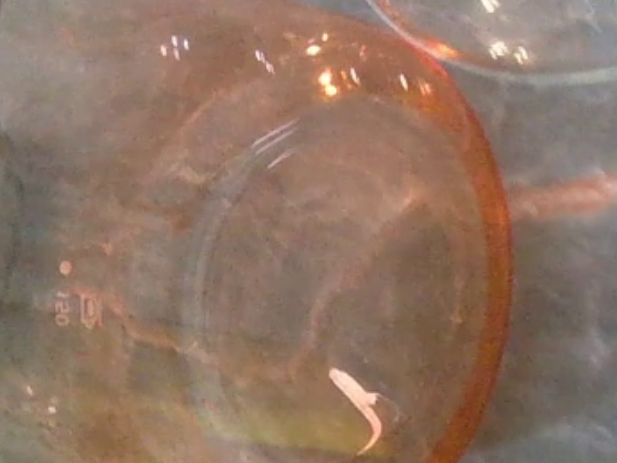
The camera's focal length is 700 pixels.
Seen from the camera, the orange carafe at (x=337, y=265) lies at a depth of 5.1 inches.
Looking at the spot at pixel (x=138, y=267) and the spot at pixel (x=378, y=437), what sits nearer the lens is the spot at pixel (x=378, y=437).
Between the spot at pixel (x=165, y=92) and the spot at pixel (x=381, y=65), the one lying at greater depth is the spot at pixel (x=165, y=92).
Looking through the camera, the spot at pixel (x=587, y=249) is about 4.2 inches away.
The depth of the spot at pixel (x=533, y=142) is 4.6 inches.
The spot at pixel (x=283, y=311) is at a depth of 5.3 inches.
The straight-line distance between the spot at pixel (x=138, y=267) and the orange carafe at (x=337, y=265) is 2.3 inches.
